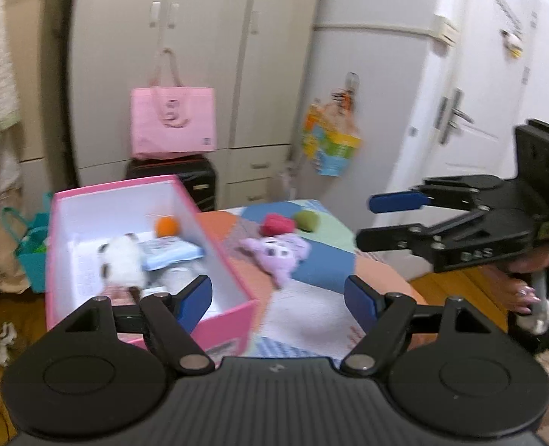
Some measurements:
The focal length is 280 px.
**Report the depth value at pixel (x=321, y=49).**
Pixel (x=321, y=49) sits about 114.9 cm away.

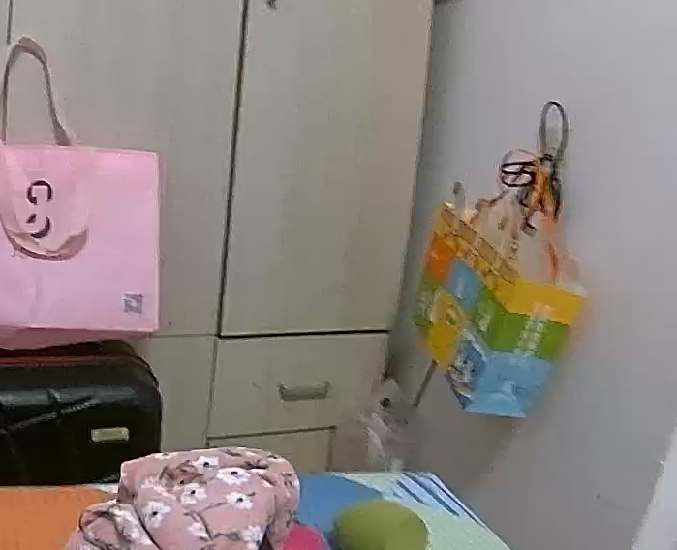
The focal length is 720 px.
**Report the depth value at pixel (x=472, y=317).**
Pixel (x=472, y=317) sits about 96.7 cm away.

